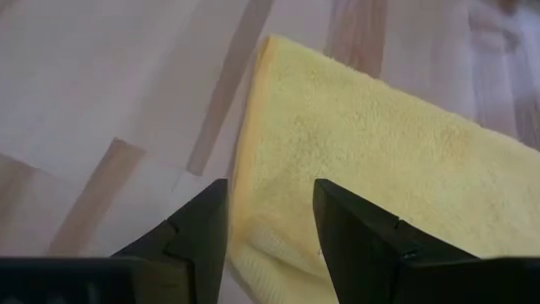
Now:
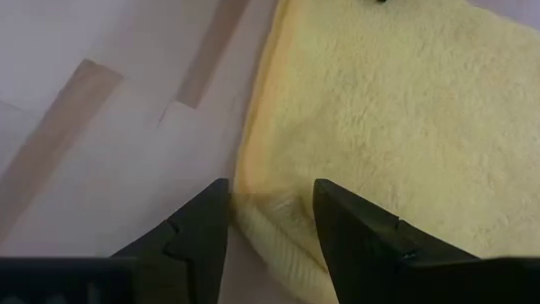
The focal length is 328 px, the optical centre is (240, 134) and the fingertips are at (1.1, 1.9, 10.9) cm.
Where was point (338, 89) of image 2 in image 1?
[298, 154]
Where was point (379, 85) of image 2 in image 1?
[328, 150]
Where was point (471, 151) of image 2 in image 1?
[396, 199]
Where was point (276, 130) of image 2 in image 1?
[253, 186]
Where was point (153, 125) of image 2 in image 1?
[169, 189]
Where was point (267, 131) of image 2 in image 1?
[247, 187]
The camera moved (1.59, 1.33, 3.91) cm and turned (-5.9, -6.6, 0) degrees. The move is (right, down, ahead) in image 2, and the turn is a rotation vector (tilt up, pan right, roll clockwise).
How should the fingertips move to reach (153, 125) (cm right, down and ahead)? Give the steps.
Match in image 1: (169, 189)
Lens distortion: small
Corrected for the turn = (169, 189) rotated by (5.9, 6.6, 0) degrees = (208, 154)
Shift in x = 208 - 153 = 55 px
Pixels from centre = 208 - 240 = -32 px
Depth = (focal length * move right - pixels from centre * move ahead) / shift = (328 * 1.59 - (-32) * 3.91) / 55 = (521.52 - (-125.12)) / 55 = 646.64 / 55 = 11.8 cm
Right of the camera = (x - centre x) * depth / focal length = (153 - 240) * 11.8 / 328 = -3.1 cm
Down from the camera = (y - centre y) * depth / focal length = (125 - 134) * 11.8 / 328 = -0.3 cm
From the fingertips = (right, down, depth) - fingertips = (-3.1, -0.3, 11.8) - (1.1, 1.9, 10.9) = (-4.2, -2.2, 0.9) cm
Between the fingers? no
